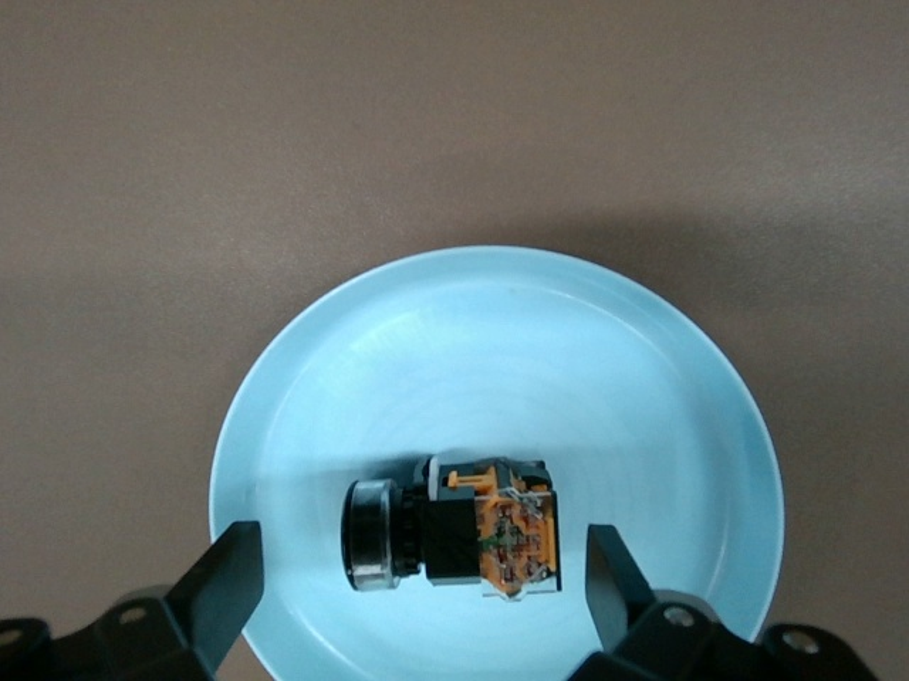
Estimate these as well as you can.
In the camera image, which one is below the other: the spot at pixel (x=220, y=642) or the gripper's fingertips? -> The spot at pixel (x=220, y=642).
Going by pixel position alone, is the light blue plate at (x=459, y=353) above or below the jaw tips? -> Above.
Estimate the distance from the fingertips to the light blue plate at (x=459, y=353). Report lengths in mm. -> Roughly 63 millimeters.
